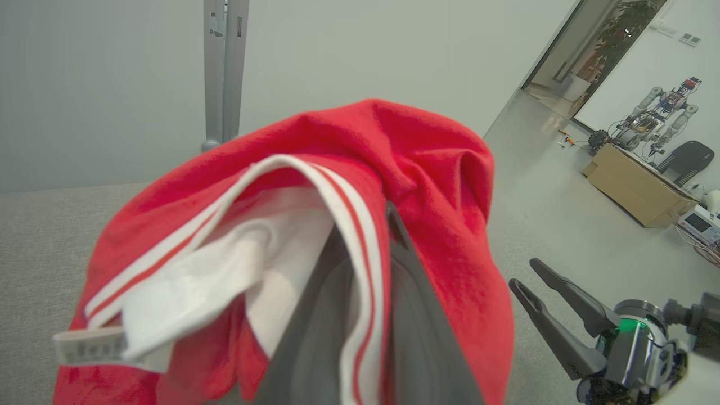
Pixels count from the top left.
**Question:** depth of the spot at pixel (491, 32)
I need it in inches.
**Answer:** 31 in

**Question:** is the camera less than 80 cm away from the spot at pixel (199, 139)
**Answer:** Yes

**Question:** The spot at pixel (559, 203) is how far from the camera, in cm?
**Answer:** 166 cm

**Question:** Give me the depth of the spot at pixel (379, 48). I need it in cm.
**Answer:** 67 cm

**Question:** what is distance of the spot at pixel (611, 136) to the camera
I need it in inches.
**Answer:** 109 in

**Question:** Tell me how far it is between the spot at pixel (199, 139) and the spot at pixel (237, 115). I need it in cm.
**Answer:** 10 cm

